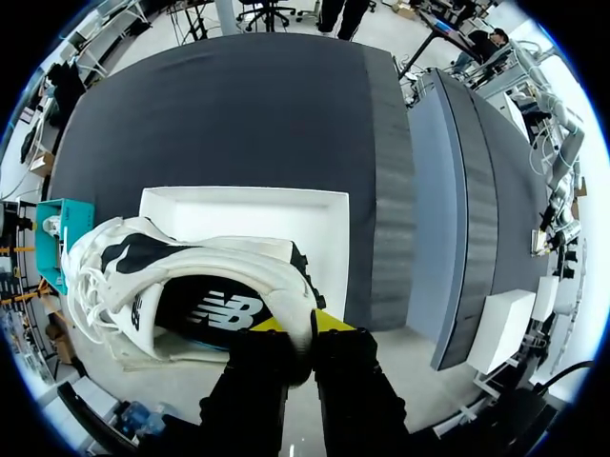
### Which is farther from the spot the photo was taken from, the surface at <267, 83> or the surface at <463, 202>?
The surface at <463, 202> is farther.

### Check whether the distance from the camera to the white shoebox at <242, 205> exceeds 100 cm. (yes/no)
no

### So how far away from us is the surface at <374, 174> in this picture (cm)?
Its depth is about 46.7 cm.

